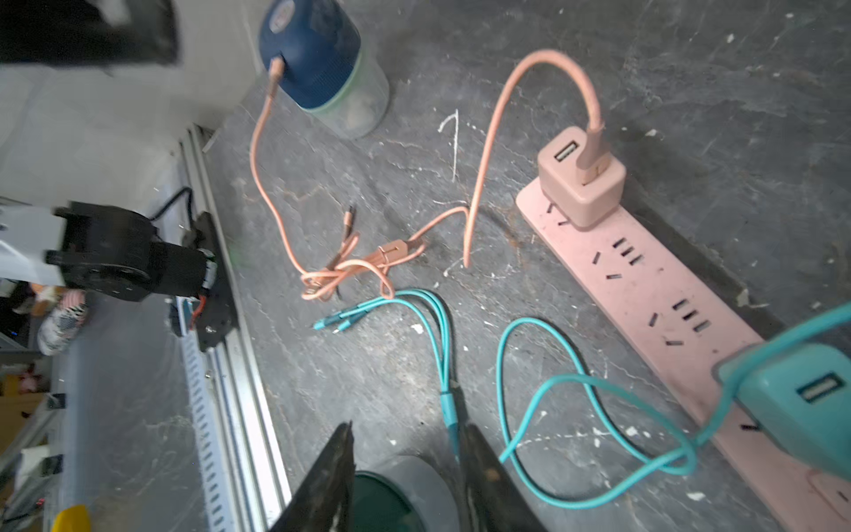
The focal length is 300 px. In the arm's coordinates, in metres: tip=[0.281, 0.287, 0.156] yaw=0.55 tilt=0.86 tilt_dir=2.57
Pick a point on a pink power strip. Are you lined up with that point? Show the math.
Pink power strip: at (681, 327)
Going straight down, the gripper lands at: (499, 395)
Offset right in the picture ≈ 0.103 m
Offset up in the picture ≈ 0.039 m
Picture right, in the arm's axes = (cos(yaw), sin(yaw)) = (cos(0.55), sin(0.55)) = (0.853, 0.523)
Picture up, in the arm's axes = (-sin(yaw), cos(yaw)) = (-0.523, 0.853)
Move = offset right × picture right + offset up × picture up = 0.103 × (0.853, 0.523) + 0.039 × (-0.523, 0.853) = (0.067, 0.087) m
Target = tip + move = (0.281, 0.287) + (0.067, 0.087) = (0.348, 0.374) m
Distance to move = √(0.067² + 0.087²) = 0.110 m
Lined up (within 0.02 m)? 0.110 ≥ 0.02, so no
